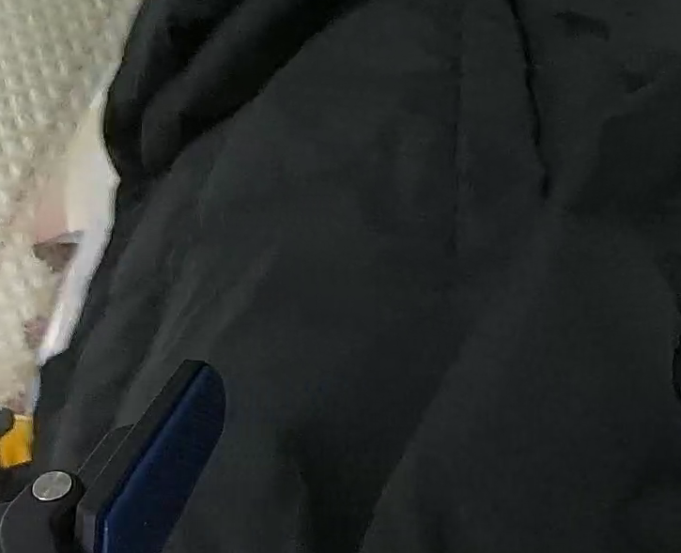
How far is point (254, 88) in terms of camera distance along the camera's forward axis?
1.281ft

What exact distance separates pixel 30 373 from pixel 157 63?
2.936 ft

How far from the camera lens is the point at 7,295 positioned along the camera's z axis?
1.054 m

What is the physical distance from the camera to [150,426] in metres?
0.100

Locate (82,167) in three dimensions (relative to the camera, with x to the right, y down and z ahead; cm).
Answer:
(-46.0, -17.7, 93.7)

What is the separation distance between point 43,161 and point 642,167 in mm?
1250

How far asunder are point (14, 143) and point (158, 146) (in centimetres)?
84.3

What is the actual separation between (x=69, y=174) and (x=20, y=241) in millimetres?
240

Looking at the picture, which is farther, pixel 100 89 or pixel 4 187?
pixel 100 89

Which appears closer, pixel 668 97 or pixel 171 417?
pixel 171 417

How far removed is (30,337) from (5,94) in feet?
1.704

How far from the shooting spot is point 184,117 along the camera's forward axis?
1.419 ft

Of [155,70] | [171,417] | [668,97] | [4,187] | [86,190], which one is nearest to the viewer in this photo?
[171,417]

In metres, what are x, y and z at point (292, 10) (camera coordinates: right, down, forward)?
(-0.034, -0.164, 0.335)

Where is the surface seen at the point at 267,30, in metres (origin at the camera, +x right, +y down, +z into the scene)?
(-0.051, -0.156, 0.348)

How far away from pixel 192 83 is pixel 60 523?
1.255 feet

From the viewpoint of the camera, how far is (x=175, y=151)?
1.525 feet

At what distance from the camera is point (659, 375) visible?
10.4 centimetres

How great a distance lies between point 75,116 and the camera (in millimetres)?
1175

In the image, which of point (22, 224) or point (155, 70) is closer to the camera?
point (155, 70)

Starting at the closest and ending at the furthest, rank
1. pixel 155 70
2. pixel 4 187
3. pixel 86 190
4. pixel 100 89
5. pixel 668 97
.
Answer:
pixel 668 97 → pixel 155 70 → pixel 86 190 → pixel 4 187 → pixel 100 89

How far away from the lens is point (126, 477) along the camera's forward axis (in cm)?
8.5

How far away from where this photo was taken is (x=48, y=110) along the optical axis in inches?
44.67
